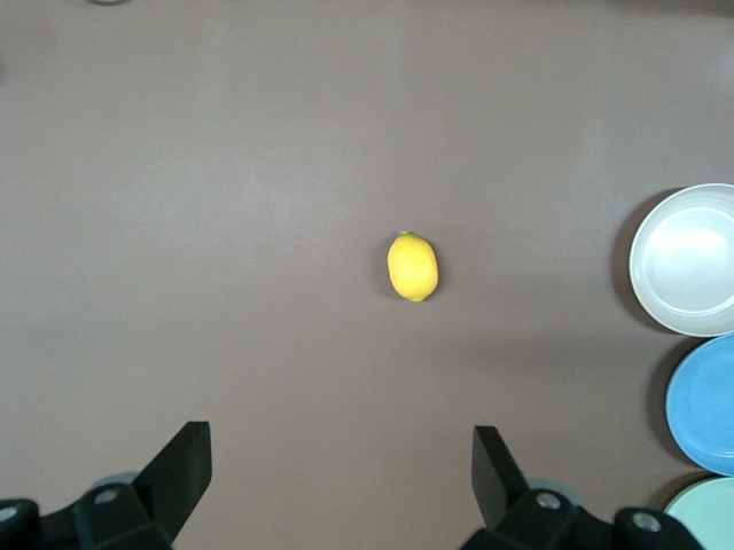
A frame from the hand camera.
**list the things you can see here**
lemon, three round dishes, black gripper fingers

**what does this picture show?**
a yellow lemon sits on a plain greyish surface, with white, blue and mint dishes along the right edge and black gripper fingers at the bottom.

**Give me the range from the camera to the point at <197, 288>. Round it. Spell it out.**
sixty-four centimetres

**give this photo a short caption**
lemon on a plain table beside colored dishes

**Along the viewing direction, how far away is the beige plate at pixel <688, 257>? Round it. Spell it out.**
fifty-eight centimetres

